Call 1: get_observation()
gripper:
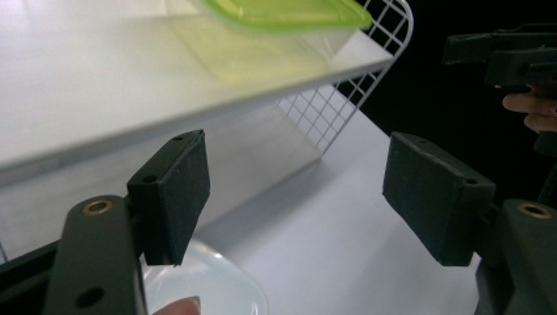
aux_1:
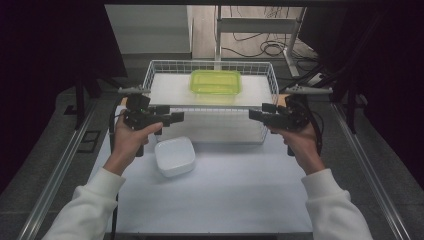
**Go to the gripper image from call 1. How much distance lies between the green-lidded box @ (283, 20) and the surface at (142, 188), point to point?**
14.8 cm.

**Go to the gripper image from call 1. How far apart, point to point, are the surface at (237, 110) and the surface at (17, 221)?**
24.0 cm.

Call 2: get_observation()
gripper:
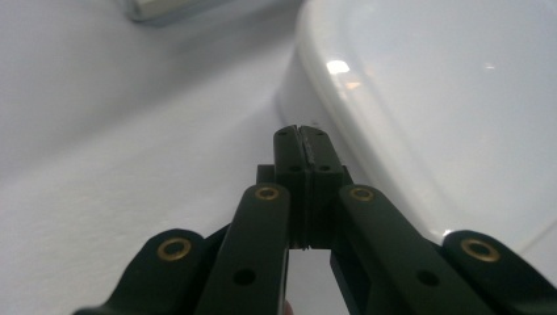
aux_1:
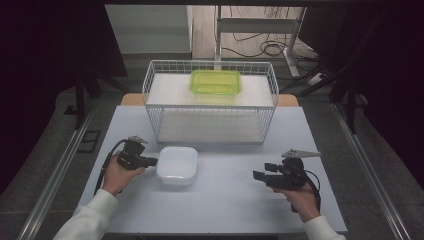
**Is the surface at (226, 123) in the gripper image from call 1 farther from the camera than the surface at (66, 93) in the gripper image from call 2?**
Yes.

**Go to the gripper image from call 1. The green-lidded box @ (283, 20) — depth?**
17.8 cm.

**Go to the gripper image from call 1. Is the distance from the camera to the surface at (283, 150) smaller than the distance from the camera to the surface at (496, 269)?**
No.

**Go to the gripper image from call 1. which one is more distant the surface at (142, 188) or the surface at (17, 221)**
The surface at (17, 221).

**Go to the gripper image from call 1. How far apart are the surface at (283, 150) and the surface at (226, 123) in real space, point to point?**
9.7 cm.

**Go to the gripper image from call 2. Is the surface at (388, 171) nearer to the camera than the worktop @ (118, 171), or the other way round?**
The worktop @ (118, 171).

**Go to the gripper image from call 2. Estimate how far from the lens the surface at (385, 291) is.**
5.1 cm.

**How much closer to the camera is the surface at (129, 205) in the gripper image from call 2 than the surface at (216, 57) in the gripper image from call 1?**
6.2 cm.

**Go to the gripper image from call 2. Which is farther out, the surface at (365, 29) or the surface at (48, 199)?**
The surface at (365, 29).

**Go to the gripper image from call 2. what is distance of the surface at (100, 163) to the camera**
12.8 cm.

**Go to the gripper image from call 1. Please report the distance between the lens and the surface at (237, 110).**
19.5 cm.

